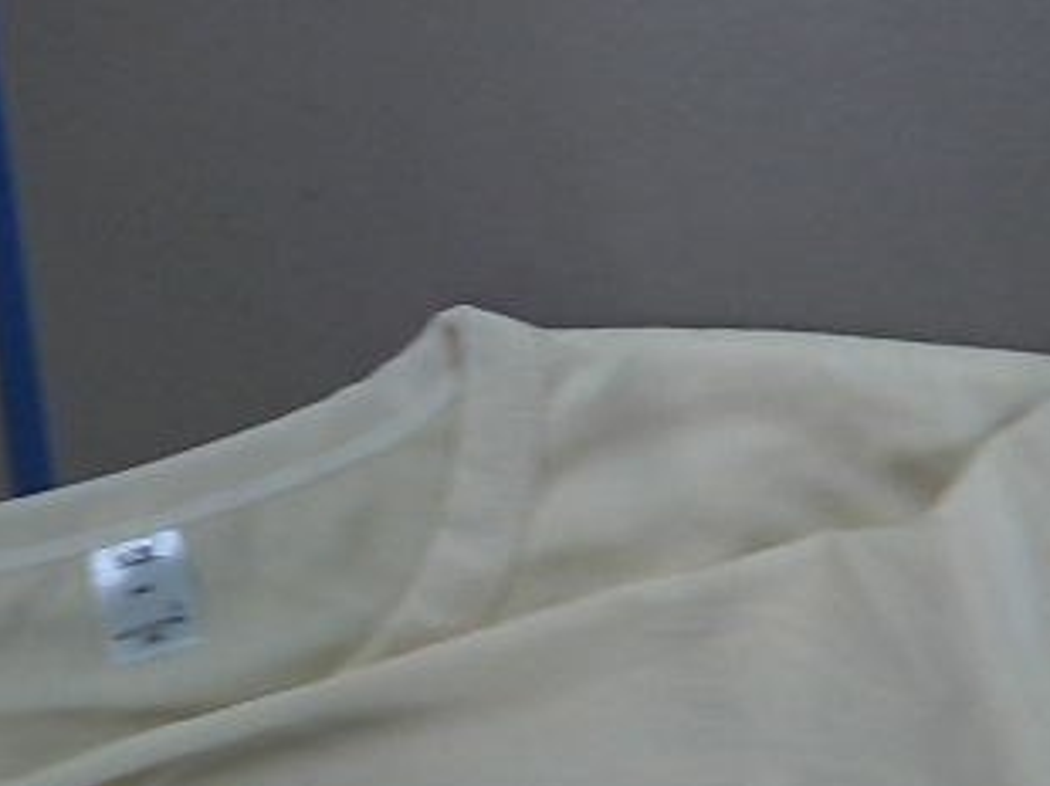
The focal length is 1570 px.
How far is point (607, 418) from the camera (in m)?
0.342
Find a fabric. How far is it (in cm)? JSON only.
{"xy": [665, 716], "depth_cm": 32.6}
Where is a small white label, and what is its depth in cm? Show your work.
Position in the image: (137, 581)
Edge pixels: (131, 539), (158, 651)
Span in the image = √((158 - 131)² + (651 - 539)²) = 115 px
True span ≈ 2.5 cm
Depth = focal length · true span / span in the image = 1570 · 2.5 / 115 = 34.1 cm
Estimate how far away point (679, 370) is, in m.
0.342
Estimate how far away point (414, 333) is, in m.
0.352
